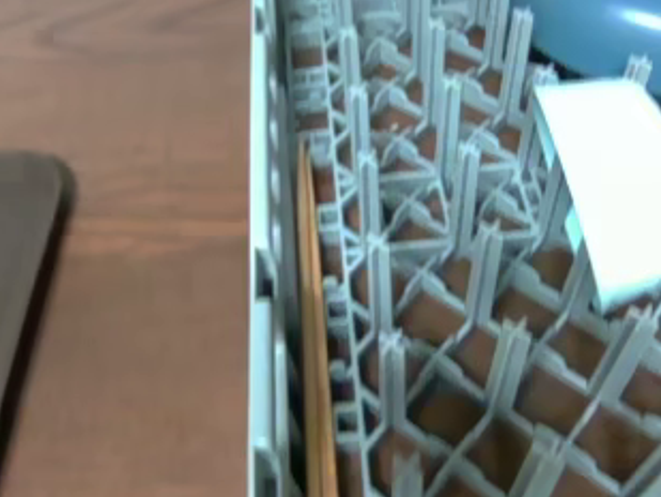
Which is the far one, pixel (621, 238) or pixel (503, 108)?
[A] pixel (503, 108)
[B] pixel (621, 238)
A
Does pixel (540, 91) sit beyond the 400mm mark from the camera?
[A] No
[B] Yes
A
How far back from the lens is pixel (625, 463)?
[A] 206mm
[B] 333mm
B
Pixel (418, 20) is how far from the camera?
[A] 759mm
[B] 289mm
[C] 1230mm
[D] 468mm
D
What's the distance to pixel (615, 373) from the camera position?
[A] 652mm
[B] 337mm
[C] 1260mm
B
Quick one: depth of pixel (112, 309)?
[A] 647mm
[B] 422mm
[C] 276mm
B
